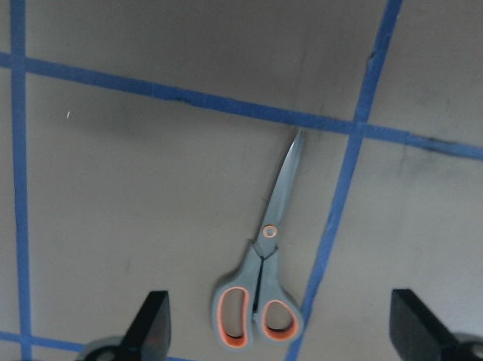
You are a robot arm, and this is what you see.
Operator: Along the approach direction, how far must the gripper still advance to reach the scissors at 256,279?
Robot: 142 millimeters
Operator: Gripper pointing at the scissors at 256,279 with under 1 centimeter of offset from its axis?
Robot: No
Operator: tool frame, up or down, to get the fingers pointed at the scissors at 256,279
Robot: Down
